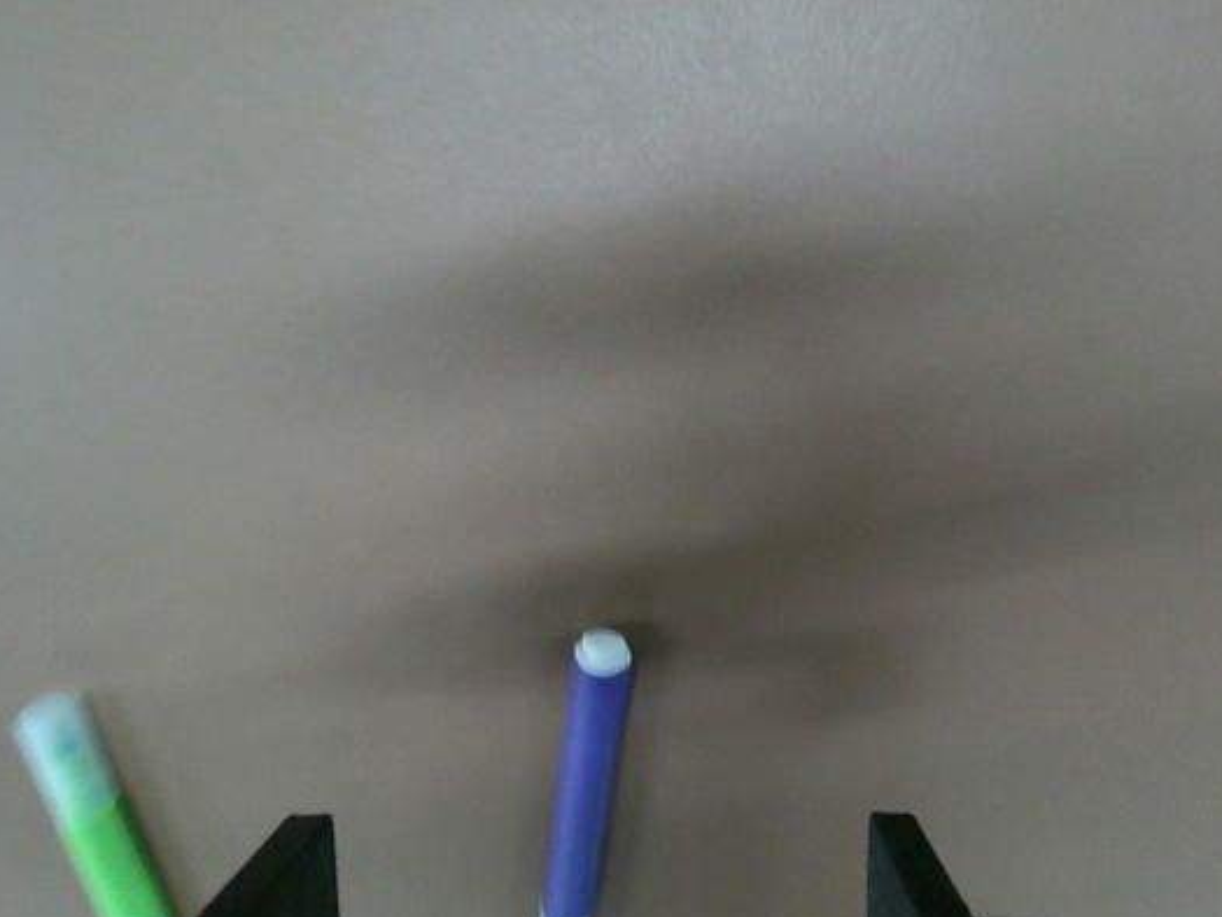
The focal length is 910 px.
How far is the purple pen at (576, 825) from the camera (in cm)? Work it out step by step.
Real span ~ 1.6 cm
Edge pixels: (552, 822), (607, 829)
Apparent span = sqrt((607 - 552)**2 + (829 - 822)**2) = 55 px
Distance = focal length * real span / apparent span = 910 * 1.6 / 55 = 26.5 cm
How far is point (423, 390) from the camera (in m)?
0.218
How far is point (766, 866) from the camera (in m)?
0.265
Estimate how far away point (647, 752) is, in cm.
25.2
